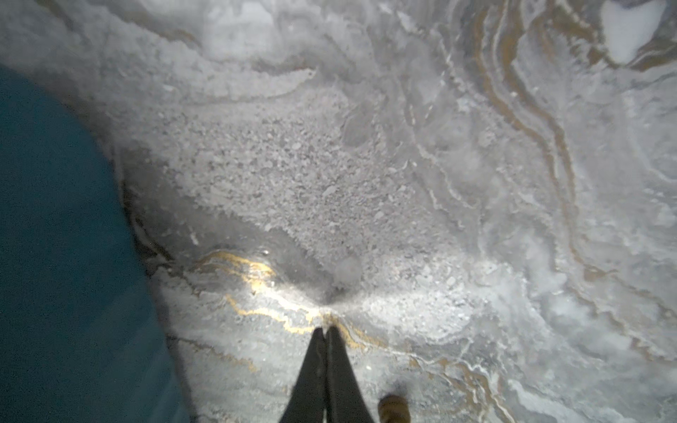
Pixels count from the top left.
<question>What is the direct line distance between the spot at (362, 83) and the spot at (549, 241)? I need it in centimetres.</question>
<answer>Best guess: 10.2 centimetres.</answer>
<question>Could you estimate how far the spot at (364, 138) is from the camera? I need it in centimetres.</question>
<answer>8.9 centimetres.</answer>
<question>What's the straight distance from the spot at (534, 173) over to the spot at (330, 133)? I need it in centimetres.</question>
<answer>Close to 8.3 centimetres.</answer>
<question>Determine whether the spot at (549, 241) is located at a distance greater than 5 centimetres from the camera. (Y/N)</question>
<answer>Y</answer>
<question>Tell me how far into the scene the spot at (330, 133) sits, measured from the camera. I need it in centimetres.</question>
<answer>Maybe 8.8 centimetres.</answer>
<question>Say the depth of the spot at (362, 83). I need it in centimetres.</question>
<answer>8.4 centimetres from the camera.</answer>
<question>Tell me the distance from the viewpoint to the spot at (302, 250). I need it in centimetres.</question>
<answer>Depth: 10.1 centimetres.</answer>
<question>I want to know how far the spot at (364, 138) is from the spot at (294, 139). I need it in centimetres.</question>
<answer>2.6 centimetres</answer>
